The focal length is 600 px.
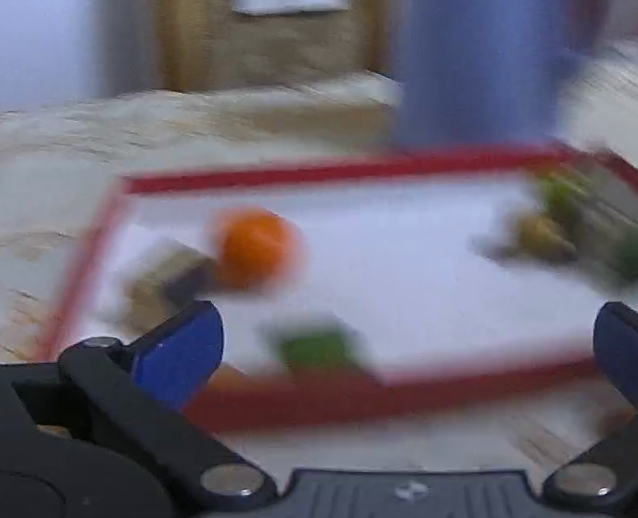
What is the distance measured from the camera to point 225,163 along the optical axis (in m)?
0.467

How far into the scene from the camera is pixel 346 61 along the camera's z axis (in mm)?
981

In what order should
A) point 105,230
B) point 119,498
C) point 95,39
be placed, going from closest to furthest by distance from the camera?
point 119,498 < point 105,230 < point 95,39

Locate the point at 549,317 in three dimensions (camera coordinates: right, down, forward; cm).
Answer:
(11.2, 3.1, 28.2)

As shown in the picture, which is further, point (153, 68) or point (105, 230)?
point (153, 68)

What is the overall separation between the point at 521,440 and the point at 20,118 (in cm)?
59.7

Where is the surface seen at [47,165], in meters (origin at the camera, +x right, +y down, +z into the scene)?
(-0.233, -0.070, 0.472)

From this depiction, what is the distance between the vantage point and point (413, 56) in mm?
442

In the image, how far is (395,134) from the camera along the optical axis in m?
0.486

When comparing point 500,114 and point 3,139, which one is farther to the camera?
point 3,139

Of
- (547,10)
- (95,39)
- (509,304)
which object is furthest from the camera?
(95,39)

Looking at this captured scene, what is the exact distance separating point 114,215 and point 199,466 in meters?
0.291

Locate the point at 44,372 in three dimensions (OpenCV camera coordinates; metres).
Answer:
(-0.050, 0.022, 0.100)

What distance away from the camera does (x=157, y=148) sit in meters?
0.500

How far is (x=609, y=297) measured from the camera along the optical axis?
0.290 m

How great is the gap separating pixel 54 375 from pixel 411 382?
14.0 centimetres

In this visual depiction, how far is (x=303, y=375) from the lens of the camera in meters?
0.213

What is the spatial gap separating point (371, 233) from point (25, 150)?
34.7cm

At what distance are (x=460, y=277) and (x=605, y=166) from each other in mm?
152

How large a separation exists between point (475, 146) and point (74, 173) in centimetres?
31.9

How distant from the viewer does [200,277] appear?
27.7cm

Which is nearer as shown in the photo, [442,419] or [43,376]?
[43,376]

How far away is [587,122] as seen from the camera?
535mm
